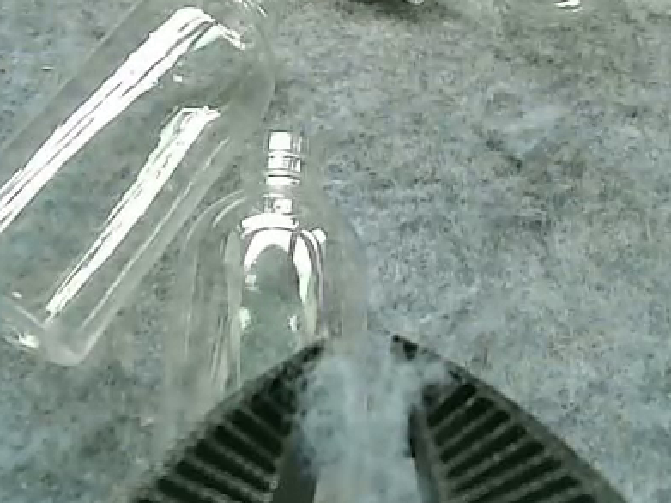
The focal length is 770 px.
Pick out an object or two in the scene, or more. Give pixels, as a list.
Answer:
- small clear bottle [272, 273]
- larger clear bottle [93, 215]

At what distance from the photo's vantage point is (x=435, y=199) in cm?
20.9

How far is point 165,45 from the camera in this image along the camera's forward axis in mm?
183

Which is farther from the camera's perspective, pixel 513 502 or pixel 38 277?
pixel 38 277

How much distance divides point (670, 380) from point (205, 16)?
145mm

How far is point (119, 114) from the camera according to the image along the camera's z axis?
6.85 inches

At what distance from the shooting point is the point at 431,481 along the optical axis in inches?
4.09

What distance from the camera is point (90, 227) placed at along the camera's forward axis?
170mm

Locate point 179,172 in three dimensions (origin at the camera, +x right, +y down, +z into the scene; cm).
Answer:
(-3.8, -1.9, 19.0)

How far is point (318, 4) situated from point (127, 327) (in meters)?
0.118

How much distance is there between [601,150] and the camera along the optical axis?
0.718 feet

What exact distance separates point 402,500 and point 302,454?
0.202 feet

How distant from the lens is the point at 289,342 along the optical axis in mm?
160

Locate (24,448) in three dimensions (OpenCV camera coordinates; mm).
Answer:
(-68, 43, 176)

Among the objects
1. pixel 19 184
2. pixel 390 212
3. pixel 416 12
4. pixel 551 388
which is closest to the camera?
pixel 19 184

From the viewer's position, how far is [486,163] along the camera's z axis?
0.706 ft

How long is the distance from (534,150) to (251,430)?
13.7 centimetres

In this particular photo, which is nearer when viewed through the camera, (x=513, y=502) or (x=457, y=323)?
(x=513, y=502)
